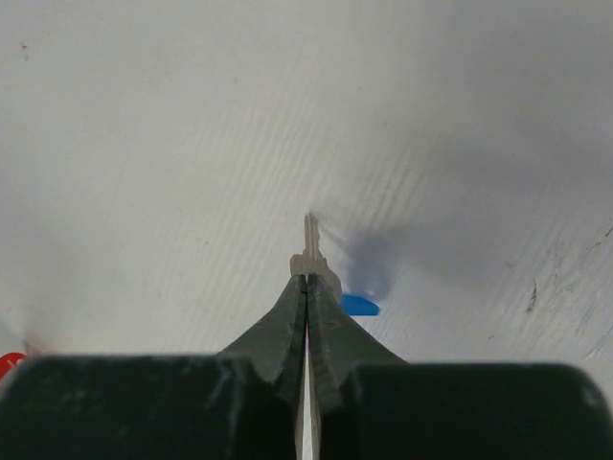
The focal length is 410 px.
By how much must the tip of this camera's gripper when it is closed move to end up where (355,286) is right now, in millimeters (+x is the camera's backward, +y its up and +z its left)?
(-51, -8, -24)

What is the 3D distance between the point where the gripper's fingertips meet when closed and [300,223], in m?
0.061

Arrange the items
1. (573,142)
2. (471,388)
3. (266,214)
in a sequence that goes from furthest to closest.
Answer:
(266,214)
(573,142)
(471,388)

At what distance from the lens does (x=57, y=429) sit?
0.030 meters

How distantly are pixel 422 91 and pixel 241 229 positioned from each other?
4.38 inches

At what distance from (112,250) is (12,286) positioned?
10.6 cm

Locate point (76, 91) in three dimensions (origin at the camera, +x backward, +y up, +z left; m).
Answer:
(-0.250, 0.083, 0.139)

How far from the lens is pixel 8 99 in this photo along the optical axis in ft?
0.897

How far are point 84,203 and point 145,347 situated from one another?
0.098m

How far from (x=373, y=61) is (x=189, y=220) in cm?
12.7

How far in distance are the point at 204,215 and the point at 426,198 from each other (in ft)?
0.387

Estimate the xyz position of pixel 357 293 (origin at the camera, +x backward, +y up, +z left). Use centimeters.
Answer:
(-20.0, -3.1, -2.5)

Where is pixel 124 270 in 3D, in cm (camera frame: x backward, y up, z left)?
(-25.5, -2.5, 11.2)

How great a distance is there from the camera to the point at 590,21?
0.151 metres

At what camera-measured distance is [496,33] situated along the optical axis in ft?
0.535

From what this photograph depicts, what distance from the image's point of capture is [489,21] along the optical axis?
16.3 centimetres

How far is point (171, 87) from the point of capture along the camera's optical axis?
0.733ft

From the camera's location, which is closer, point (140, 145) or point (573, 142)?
point (573, 142)

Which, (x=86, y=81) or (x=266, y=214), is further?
(x=86, y=81)

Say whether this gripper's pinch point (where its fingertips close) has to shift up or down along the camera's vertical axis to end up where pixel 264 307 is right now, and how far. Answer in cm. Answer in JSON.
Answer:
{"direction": "down", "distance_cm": 2.2}

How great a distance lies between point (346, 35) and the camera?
185 millimetres

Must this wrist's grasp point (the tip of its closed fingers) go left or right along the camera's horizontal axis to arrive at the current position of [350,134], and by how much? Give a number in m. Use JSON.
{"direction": "right", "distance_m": 0.020}

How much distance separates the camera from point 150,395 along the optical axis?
0.103 feet

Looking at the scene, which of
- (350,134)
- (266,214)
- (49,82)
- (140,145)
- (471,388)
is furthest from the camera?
(49,82)

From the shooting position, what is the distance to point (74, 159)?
10.15 inches

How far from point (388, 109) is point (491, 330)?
0.107m

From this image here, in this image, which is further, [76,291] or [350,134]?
[76,291]
